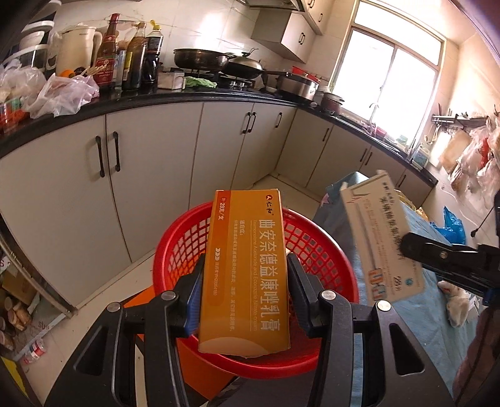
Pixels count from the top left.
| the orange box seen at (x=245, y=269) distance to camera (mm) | 99 |
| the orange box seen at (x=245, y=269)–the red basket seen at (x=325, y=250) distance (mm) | 163 |
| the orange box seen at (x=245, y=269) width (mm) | 45 |
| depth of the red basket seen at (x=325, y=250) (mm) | 226 |
